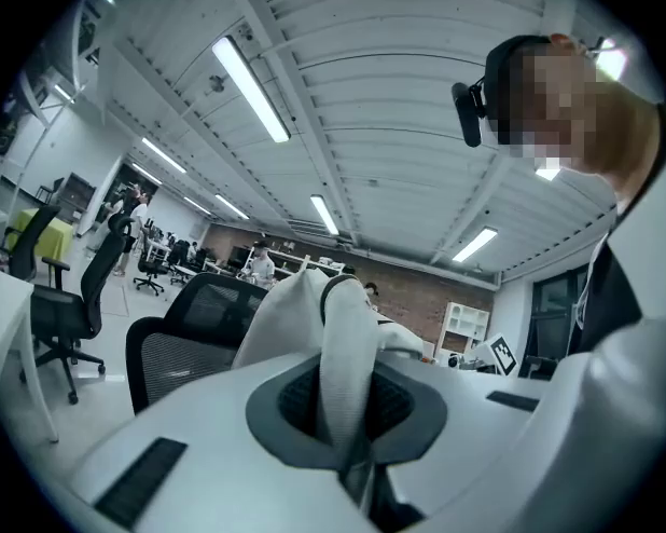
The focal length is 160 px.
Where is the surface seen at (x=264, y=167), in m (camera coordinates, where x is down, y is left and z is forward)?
(-1.876, 1.314, 2.715)

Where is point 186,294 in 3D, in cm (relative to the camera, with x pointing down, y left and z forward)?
(6.3, 33.2, 30.0)

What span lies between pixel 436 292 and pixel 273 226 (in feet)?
16.97

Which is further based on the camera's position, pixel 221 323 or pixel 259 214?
pixel 259 214

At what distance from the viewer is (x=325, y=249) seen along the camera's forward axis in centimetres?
483.3

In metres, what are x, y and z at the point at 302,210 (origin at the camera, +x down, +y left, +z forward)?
(-1.413, 0.786, 4.003)

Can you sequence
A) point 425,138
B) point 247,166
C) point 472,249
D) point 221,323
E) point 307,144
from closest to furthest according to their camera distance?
1. point 221,323
2. point 425,138
3. point 307,144
4. point 472,249
5. point 247,166

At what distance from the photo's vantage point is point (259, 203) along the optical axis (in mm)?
4214

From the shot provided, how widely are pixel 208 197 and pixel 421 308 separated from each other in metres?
7.19

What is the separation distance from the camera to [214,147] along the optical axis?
2.16 meters

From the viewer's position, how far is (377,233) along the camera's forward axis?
3825 millimetres

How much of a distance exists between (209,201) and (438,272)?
23.935 ft

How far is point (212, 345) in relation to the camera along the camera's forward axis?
36.9 centimetres

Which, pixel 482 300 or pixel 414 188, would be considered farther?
pixel 482 300

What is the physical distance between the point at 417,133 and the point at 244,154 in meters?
2.85

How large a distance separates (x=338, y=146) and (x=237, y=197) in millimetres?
3866

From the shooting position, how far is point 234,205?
4202 millimetres

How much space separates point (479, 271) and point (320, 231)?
4.05m

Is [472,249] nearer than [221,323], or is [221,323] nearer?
[221,323]

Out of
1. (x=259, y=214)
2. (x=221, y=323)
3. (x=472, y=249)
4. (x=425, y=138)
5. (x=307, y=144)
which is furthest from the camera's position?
(x=259, y=214)

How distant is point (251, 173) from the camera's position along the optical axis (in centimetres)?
298.1

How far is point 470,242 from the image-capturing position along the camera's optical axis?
212.4 centimetres

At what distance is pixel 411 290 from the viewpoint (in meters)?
3.96
